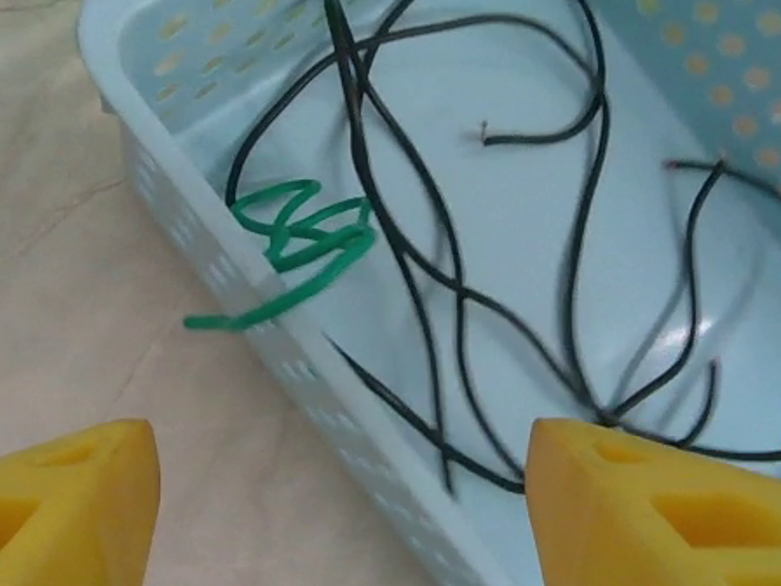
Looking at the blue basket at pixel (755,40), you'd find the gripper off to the left in this shot.
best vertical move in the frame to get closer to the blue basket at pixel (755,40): up
